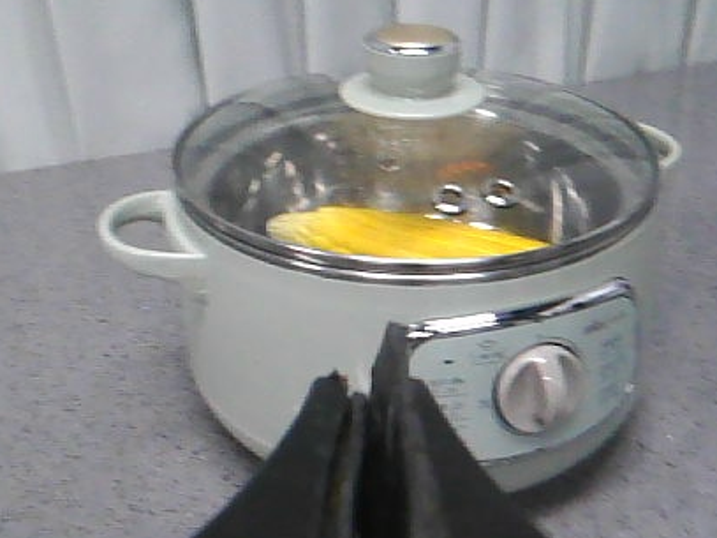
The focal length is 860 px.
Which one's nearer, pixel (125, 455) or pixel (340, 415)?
pixel (340, 415)
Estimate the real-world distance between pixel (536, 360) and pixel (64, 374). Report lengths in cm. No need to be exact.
29
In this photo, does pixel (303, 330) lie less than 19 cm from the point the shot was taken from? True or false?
False.
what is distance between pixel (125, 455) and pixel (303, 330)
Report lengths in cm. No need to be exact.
15
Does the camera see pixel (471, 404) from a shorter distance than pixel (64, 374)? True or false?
True.
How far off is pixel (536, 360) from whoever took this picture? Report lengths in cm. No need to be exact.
34
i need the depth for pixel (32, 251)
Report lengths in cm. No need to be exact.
63
